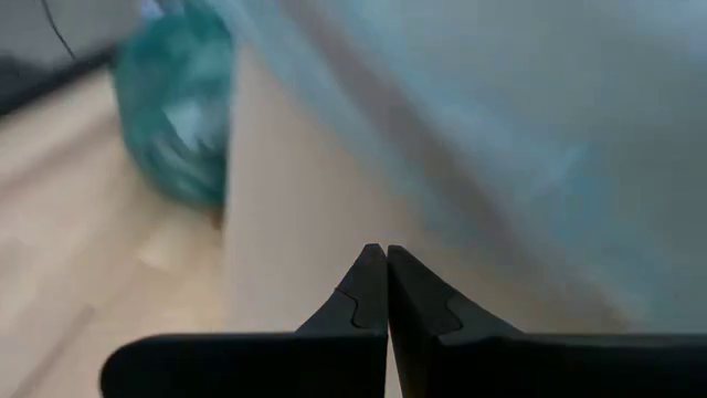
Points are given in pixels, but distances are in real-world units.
Straight-line distance, the point at (186, 299) to the point at (179, 313): 1.3 cm.
Straight-line distance, the point at (40, 97) to the point at (206, 253): 25.6 cm.
Straight-line distance, the point at (105, 273) to the point at (582, 343): 32.5 cm.
From the look of it, the point at (179, 313) is 27.4 cm from the camera.
Depth-wise, the point at (40, 97) exceeds the point at (186, 299) by 8.7 cm.
